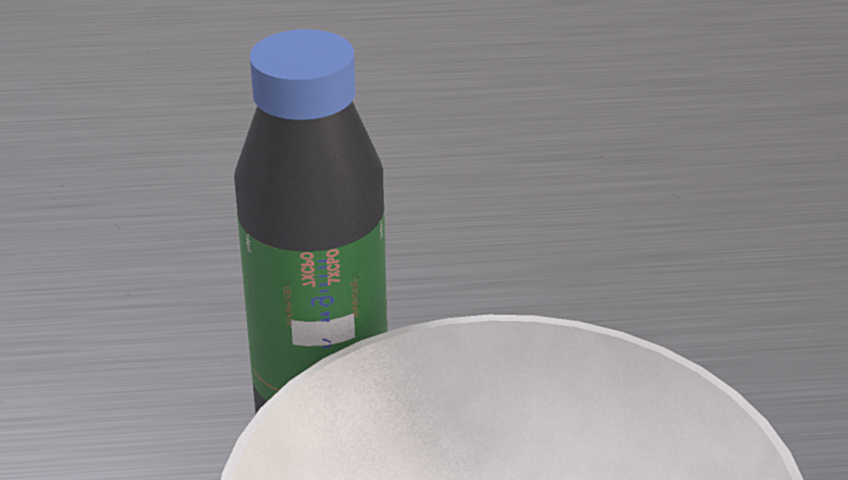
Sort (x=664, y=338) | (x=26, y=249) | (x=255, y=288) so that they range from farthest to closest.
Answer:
(x=26, y=249), (x=664, y=338), (x=255, y=288)

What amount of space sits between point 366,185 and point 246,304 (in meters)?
0.062

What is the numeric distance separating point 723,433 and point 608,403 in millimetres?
40

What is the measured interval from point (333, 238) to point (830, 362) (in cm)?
19.2

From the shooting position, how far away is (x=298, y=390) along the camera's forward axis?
469 millimetres

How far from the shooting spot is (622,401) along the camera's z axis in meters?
0.487

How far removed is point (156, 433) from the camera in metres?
0.518

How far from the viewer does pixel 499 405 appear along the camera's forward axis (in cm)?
49.5

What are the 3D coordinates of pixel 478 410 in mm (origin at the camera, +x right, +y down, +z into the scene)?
(17, 54, 495)

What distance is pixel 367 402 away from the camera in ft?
1.589

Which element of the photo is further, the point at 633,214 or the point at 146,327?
the point at 633,214

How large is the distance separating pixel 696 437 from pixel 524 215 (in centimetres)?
16.9

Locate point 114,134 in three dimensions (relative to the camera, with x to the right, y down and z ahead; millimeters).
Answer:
(-132, -45, 671)

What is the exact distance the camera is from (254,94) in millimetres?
454

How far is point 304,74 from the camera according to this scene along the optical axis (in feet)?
1.452

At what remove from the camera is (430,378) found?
1.616 feet

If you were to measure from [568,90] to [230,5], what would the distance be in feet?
0.590

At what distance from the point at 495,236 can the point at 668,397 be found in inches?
5.77

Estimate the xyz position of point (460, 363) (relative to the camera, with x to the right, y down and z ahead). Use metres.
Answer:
(0.011, 0.039, 0.494)

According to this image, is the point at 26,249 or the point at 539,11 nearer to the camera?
the point at 26,249

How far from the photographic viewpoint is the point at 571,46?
0.733 meters

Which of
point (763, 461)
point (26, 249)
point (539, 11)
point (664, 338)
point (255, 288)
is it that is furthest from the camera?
point (539, 11)
